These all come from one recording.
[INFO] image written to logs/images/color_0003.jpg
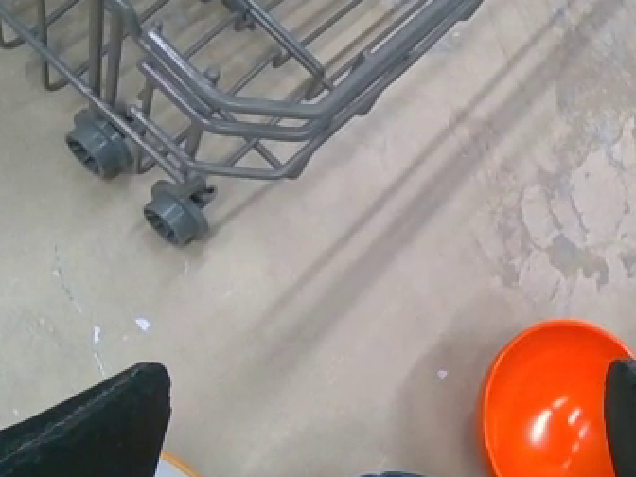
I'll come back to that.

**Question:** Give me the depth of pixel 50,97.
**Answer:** 42 centimetres

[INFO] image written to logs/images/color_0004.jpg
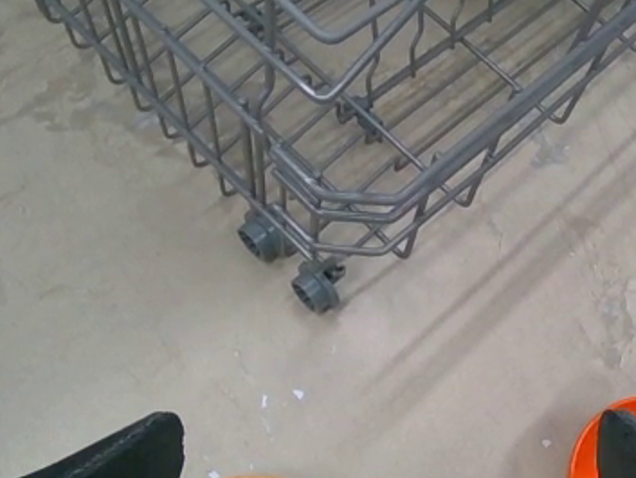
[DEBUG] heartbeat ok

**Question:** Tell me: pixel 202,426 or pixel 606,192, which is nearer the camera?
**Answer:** Pixel 202,426

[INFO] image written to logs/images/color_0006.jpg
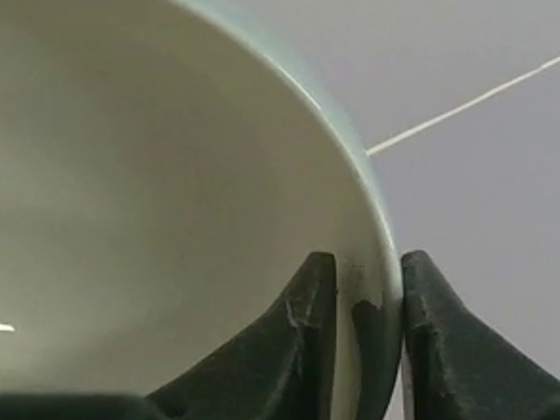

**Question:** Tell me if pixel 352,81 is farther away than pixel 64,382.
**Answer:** Yes

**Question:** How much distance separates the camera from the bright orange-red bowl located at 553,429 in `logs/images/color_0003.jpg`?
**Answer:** 40 centimetres

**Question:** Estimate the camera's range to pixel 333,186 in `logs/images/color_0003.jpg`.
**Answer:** 44 centimetres

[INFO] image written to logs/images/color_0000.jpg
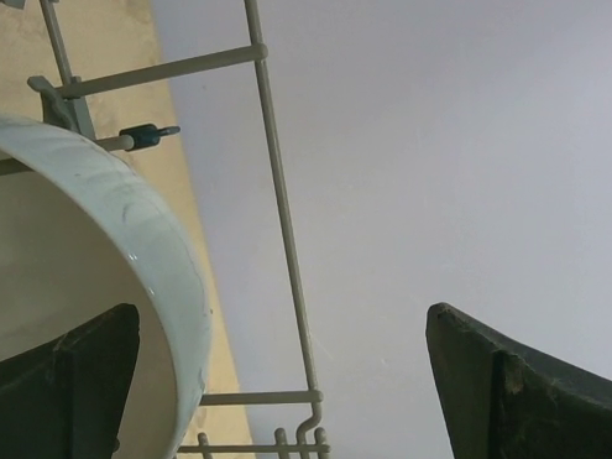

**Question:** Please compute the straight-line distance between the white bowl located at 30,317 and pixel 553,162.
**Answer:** 49 centimetres

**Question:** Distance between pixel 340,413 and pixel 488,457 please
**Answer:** 53 centimetres

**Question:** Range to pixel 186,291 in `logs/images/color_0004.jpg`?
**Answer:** 48 centimetres

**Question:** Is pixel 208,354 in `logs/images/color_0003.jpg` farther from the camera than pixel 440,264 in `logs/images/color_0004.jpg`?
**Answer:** No

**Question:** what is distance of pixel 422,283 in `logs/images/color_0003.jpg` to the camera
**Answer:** 43 centimetres

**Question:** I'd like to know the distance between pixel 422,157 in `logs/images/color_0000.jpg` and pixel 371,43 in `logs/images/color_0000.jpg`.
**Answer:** 12 centimetres

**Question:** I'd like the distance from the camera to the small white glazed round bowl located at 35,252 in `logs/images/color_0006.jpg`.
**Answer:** 17 centimetres

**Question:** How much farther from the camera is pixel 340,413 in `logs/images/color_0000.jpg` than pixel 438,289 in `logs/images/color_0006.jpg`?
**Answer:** 48 centimetres

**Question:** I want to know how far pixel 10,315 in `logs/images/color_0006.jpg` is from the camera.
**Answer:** 18 centimetres

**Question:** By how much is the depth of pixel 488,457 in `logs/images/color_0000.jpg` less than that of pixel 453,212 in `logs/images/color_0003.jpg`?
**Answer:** 35 centimetres

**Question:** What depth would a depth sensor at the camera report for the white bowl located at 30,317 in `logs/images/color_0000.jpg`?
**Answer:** 19 centimetres

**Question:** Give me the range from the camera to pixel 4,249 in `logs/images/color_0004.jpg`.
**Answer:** 49 centimetres

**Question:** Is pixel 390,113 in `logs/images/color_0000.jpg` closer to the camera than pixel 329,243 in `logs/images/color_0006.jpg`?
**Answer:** No

